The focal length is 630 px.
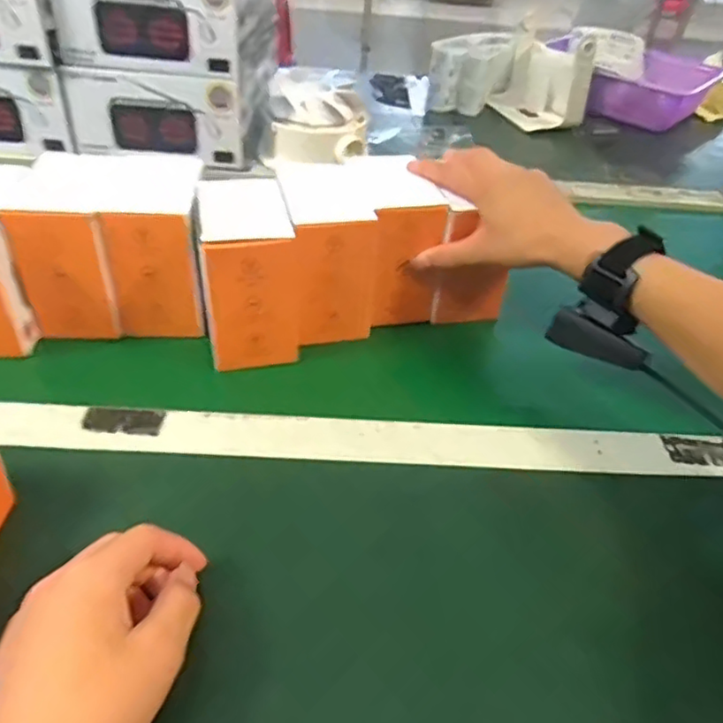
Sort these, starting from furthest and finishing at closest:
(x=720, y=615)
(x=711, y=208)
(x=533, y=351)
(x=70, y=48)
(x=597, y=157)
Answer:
(x=597, y=157)
(x=711, y=208)
(x=70, y=48)
(x=533, y=351)
(x=720, y=615)

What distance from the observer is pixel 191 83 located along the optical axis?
679 mm

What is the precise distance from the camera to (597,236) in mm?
426

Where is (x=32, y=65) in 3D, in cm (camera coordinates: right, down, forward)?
(-34.6, -31.1, 66.3)

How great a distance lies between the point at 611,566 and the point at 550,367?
0.189 metres

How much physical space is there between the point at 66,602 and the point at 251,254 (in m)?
0.246

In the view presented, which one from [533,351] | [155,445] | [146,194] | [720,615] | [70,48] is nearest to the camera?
[720,615]

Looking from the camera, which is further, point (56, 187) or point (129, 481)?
point (56, 187)

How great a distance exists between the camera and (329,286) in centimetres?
47.9

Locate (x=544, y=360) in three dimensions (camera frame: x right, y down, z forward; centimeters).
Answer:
(15.4, -0.1, 52.8)

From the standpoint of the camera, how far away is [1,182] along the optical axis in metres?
0.461

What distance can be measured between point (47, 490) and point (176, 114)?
48.1 centimetres

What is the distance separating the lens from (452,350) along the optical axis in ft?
1.843

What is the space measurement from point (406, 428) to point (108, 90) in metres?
0.519

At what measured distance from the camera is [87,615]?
26.1cm

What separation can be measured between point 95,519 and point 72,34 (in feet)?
1.780

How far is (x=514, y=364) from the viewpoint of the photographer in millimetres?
544

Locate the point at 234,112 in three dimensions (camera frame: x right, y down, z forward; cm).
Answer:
(-14.2, -27.9, 70.7)

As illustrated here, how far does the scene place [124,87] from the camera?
0.684 meters

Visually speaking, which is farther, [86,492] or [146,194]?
[146,194]

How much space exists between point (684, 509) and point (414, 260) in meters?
0.259

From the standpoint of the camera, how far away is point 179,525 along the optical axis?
0.363m

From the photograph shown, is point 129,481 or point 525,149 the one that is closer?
point 129,481
